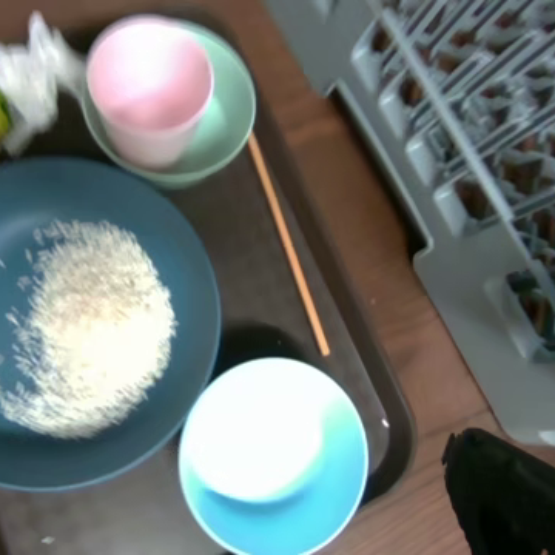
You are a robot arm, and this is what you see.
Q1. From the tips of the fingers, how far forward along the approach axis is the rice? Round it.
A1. about 9 in

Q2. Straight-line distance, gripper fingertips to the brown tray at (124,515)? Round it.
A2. about 11 in

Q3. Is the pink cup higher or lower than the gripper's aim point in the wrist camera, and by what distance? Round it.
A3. 2 in up

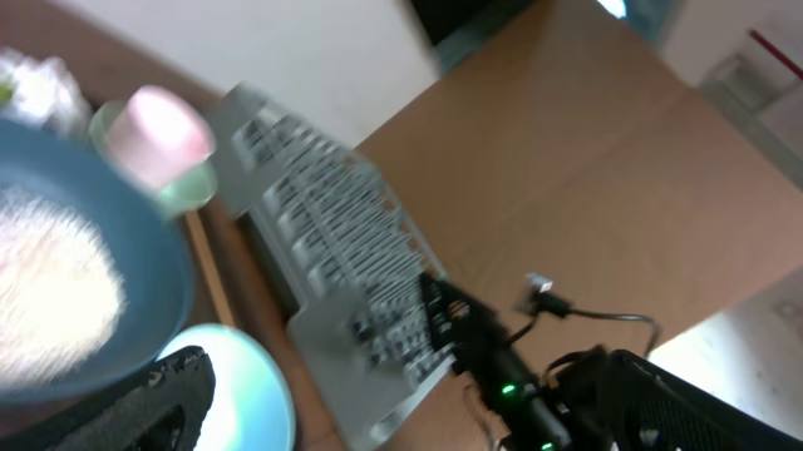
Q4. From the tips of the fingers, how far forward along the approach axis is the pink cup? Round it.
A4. about 10 in

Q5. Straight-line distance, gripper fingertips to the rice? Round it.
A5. about 12 in

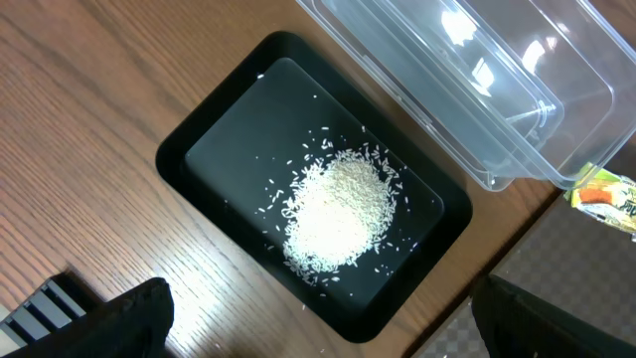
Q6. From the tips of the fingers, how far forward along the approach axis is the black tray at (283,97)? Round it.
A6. about 11 in

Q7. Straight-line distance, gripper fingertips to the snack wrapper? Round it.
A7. about 16 in

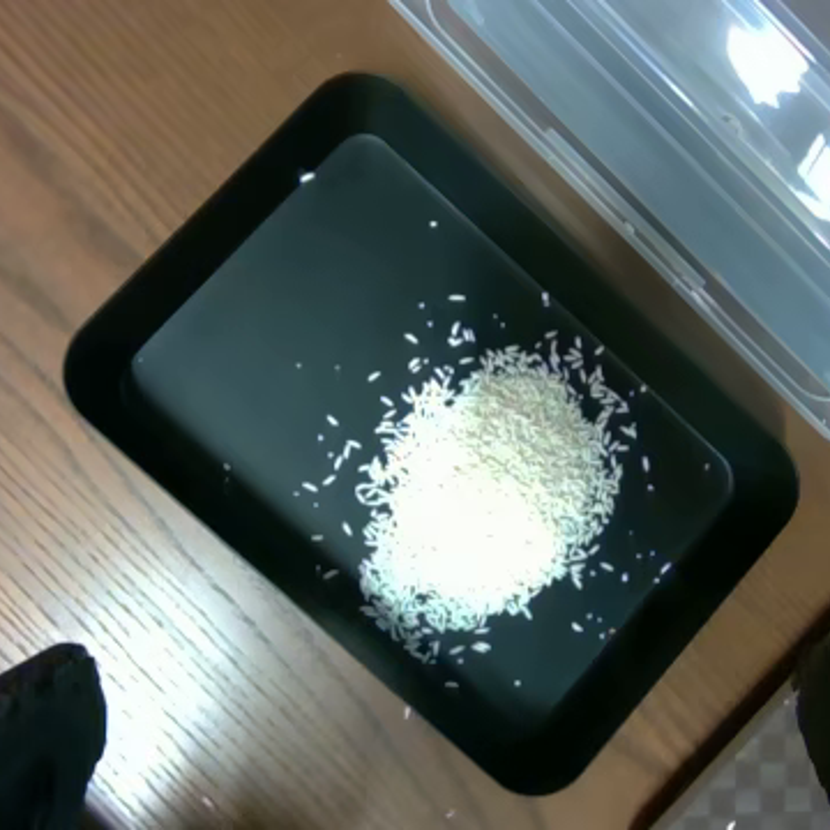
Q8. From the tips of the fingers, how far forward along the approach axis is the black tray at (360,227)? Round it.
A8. about 11 in

